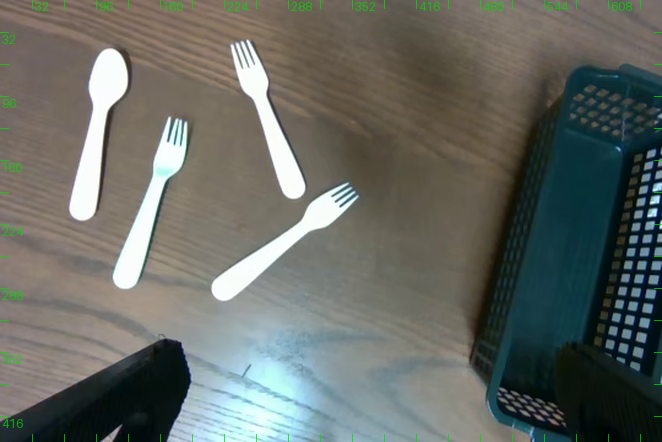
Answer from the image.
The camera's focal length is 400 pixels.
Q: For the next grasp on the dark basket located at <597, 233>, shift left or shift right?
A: Pretty sure it's right.
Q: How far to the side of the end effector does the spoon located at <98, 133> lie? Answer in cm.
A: Roughly 25.1 cm to the left for the spoon located at <98, 133>.
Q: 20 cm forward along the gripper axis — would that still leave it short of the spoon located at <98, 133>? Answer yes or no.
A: yes
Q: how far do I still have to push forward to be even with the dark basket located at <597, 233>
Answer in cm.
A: About 28.5 cm, forward only.
